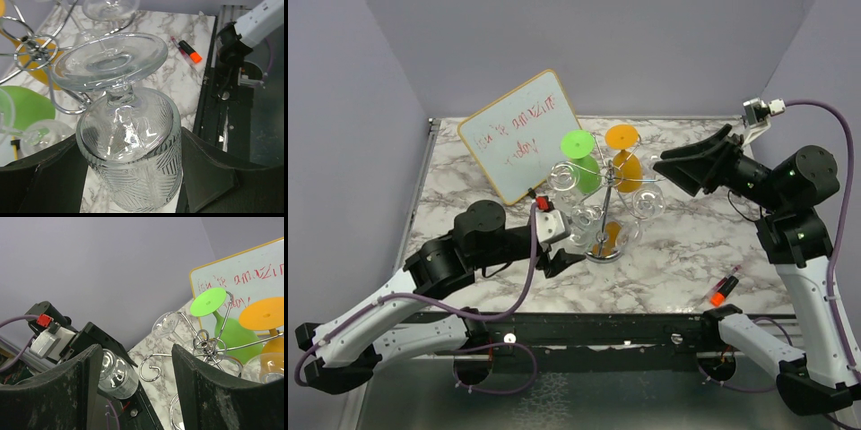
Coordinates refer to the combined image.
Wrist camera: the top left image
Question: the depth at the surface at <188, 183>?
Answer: Approximately 11.6 centimetres.

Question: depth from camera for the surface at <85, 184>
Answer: Approximately 44.4 centimetres.

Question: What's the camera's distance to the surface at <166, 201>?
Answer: Approximately 13.3 centimetres.

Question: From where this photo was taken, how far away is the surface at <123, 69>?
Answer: Approximately 7.4 centimetres.

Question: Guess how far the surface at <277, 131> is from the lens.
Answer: Approximately 44.0 centimetres.

